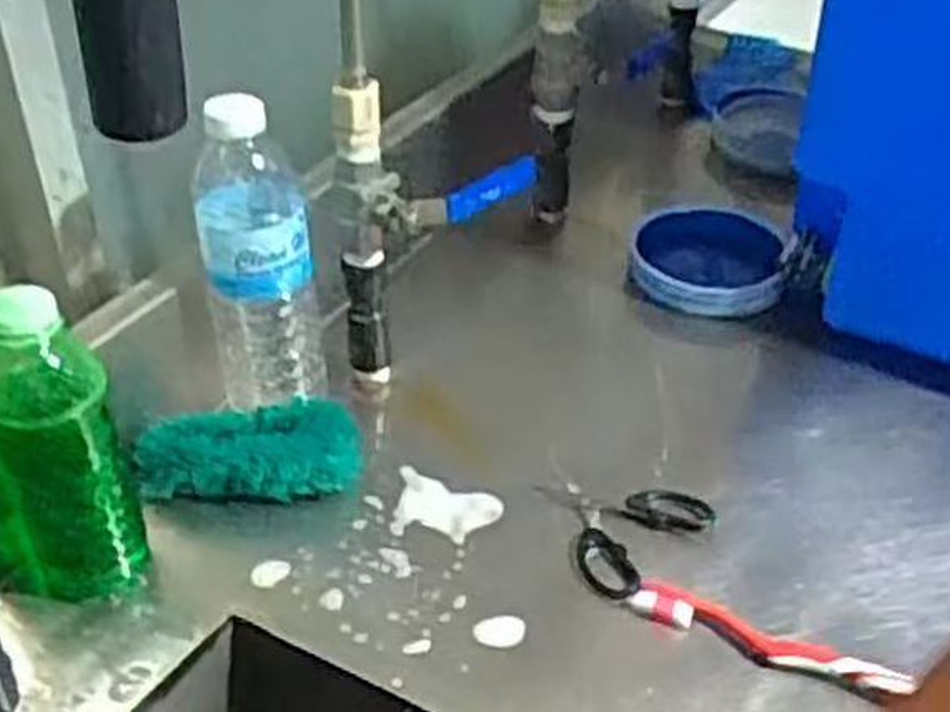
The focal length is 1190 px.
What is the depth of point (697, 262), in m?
0.881
